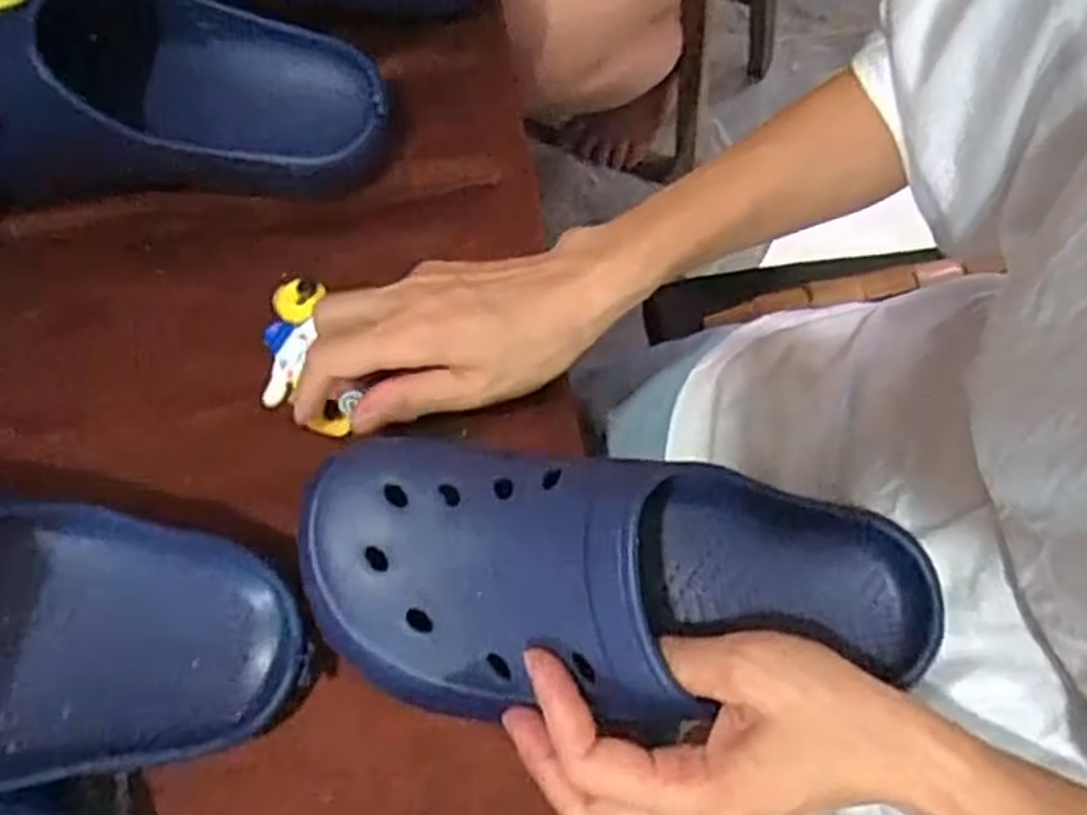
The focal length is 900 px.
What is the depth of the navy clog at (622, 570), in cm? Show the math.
Endpoints: (300, 565), (945, 630)
True span ~ 25.8 cm
Apparent span = sqrt((945 - 300)**2 + (630 - 565)**2) = 648 px
Depth = focal length * true span / apparent span = 900 * 25.8 / 648 = 35.8 cm
